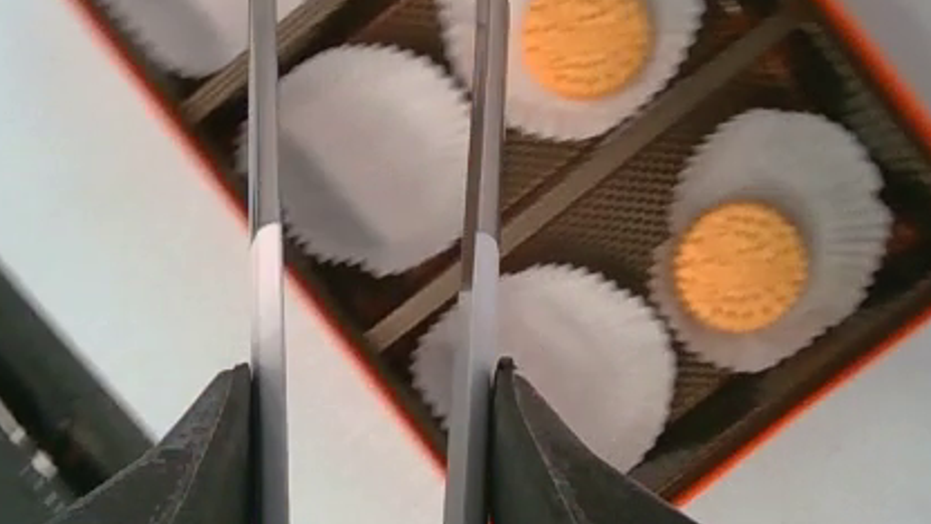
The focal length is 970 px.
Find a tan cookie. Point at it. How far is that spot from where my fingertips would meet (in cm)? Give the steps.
Where the fingertips would meet: pixel (375, 390), depth ≈ 14.9 cm
Tan cookie: pixel (744, 251), depth ≈ 35.6 cm
Ahead = object depth - fingertip depth = 35.6 - 14.9 = 20.7 cm
Right of the fingertips ≈ 13.4 cm
Down from the fingertips ≈ -2.7 cm
Total distance = √(ahead² + right² + down²) = √(20.7² + 13.4² + (-2.7)²) = 24.8 cm
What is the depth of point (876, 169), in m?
0.34
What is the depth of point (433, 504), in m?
0.39
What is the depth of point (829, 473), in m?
0.37
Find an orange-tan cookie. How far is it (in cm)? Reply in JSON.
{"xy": [585, 16], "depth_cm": 35.8}
